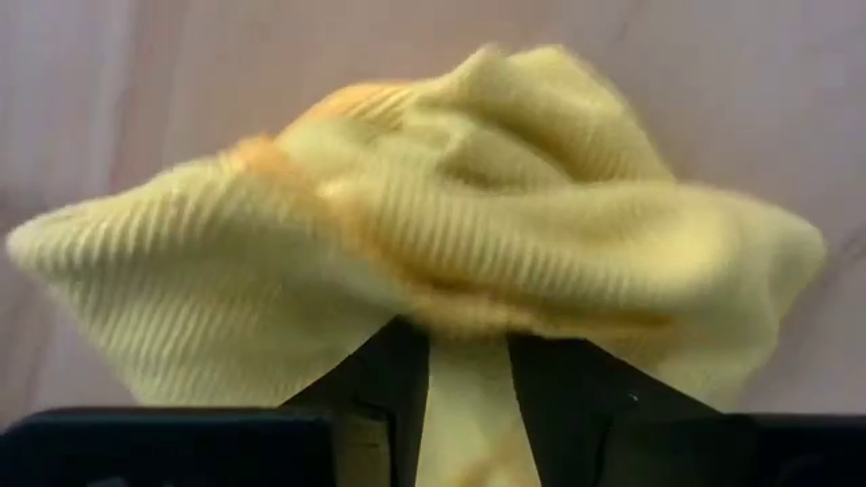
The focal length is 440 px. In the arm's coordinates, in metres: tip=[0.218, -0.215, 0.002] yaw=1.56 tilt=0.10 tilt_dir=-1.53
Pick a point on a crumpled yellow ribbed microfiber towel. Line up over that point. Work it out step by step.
Crumpled yellow ribbed microfiber towel: at (447, 218)
Where the gripper would land: (477, 323)
Error right in the image ≈ -0.006 m
Error up in the image ≈ 0.032 m
Image right, in the arm's axes = (cos(yaw), sin(yaw)) = (cos(1.56), sin(1.56)) = (0.011, 1.000)
Image up, in the arm's axes = (-sin(yaw), cos(yaw)) = (-1.000, 0.011)
Move = error right · image right + error up · image up = -0.006 · (0.011, 1.000) + 0.032 · (-1.000, 0.011) = (-0.032, -0.006) m
New position = tip + move = (0.218, -0.215) + (-0.032, -0.006) = (0.186, -0.221) m
Length of the move = √((-0.032)² + (-0.006)²) = 0.033 m
Lined up before moving (within 0.02 m)? 0.033 ≥ 0.02, so no
